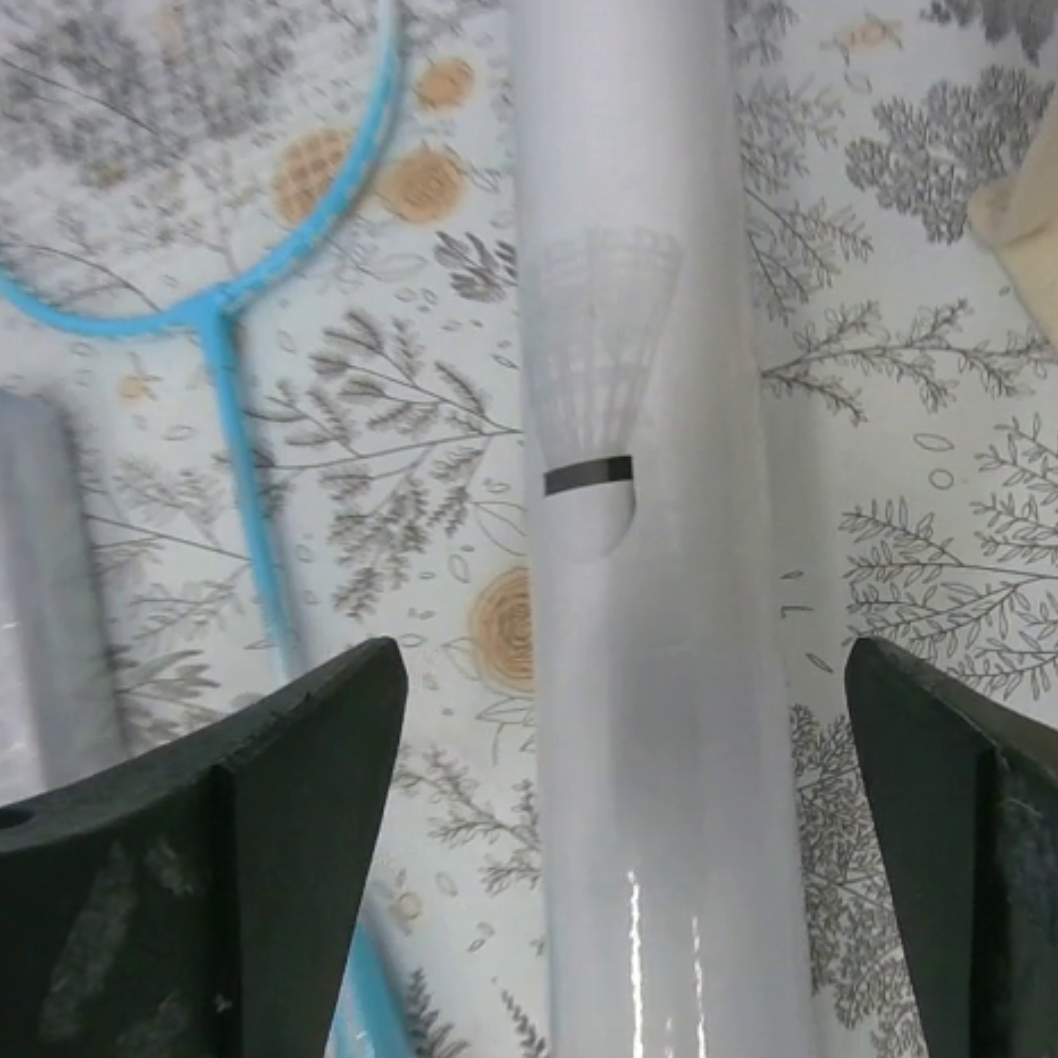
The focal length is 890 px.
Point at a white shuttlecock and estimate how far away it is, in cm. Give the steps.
Pixel: (602, 284)
Edges: (553, 536), (610, 230)
Apparent span = √((610 − 553)² + (536 − 230)²) = 311 px
True span ≈ 7.8 cm
Depth = focal length × true span / apparent span = 890 × 7.8 / 311 = 22.3 cm
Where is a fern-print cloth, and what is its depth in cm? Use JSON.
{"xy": [961, 518], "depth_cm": 25.5}
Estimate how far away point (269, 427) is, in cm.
30.8
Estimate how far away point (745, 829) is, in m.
0.20
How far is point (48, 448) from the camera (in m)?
0.31
